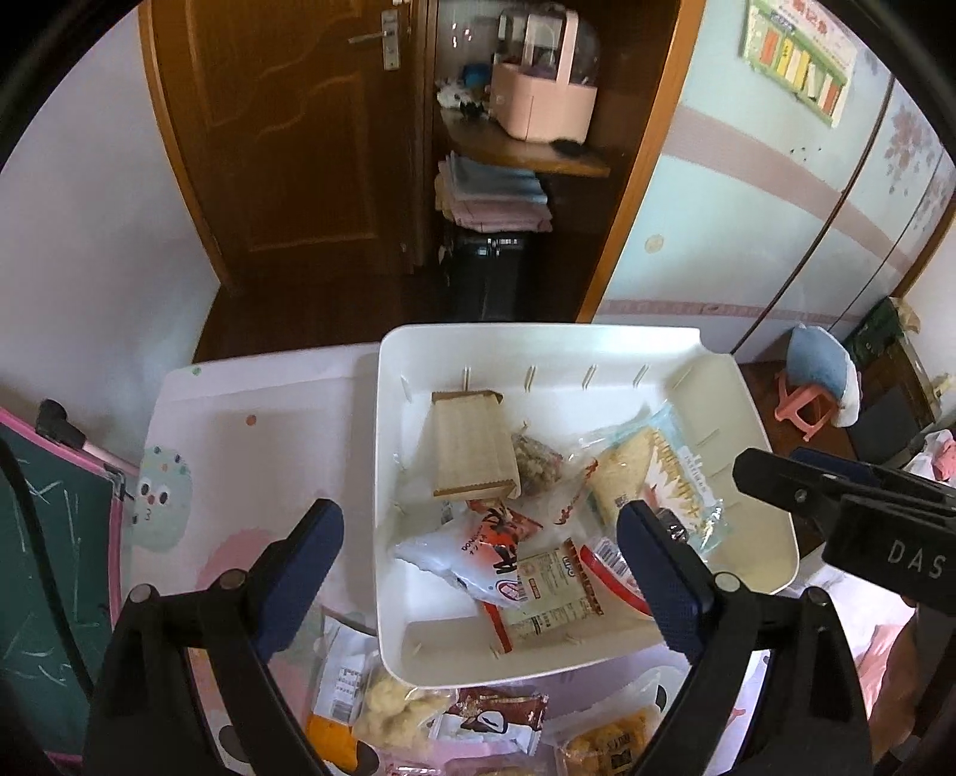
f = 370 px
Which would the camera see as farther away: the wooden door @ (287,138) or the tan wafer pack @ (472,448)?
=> the wooden door
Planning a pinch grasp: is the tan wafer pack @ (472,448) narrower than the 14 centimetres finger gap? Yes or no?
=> yes
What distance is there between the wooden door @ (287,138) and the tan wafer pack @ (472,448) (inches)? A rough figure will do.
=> approximately 46 inches
